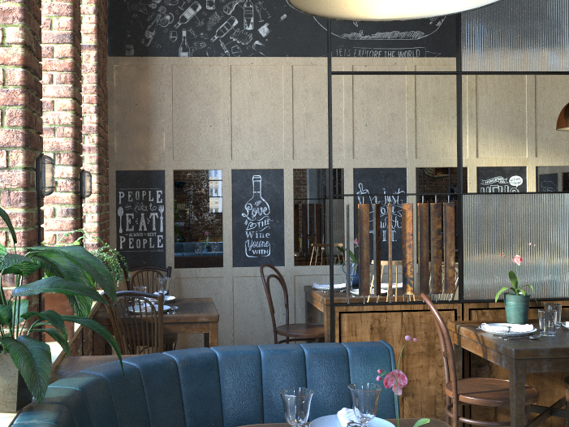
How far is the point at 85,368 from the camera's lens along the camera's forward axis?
2.59 m

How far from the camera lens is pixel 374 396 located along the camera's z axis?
2086 mm

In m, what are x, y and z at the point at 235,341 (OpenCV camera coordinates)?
(-0.38, 1.00, 5.61)

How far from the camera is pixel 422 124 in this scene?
19.1ft

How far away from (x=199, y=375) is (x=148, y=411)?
0.25 m

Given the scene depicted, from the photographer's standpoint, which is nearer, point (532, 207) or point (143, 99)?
point (532, 207)

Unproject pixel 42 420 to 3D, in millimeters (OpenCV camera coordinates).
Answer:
(-645, 553, 1871)

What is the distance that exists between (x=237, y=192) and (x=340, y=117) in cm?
101

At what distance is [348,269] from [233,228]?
6.04 ft

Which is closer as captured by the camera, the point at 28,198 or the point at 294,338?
the point at 28,198

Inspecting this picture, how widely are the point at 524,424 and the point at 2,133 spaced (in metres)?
2.71

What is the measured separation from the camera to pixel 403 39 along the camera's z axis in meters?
5.80

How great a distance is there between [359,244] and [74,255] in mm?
2263

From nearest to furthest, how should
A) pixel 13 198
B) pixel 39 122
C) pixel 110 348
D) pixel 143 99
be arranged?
pixel 13 198, pixel 39 122, pixel 110 348, pixel 143 99

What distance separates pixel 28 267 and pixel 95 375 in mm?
678

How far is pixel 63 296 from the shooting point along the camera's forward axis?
9.71 feet

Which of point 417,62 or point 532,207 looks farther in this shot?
point 417,62

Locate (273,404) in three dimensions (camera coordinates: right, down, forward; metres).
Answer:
(-0.04, 0.72, 2.72)

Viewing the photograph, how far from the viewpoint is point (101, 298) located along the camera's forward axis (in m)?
1.95

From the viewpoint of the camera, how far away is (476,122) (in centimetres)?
589

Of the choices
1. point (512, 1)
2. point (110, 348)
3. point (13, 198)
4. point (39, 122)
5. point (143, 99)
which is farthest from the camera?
point (143, 99)

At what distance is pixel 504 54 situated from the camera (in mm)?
4081

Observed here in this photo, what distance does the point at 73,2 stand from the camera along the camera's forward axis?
3.44 metres
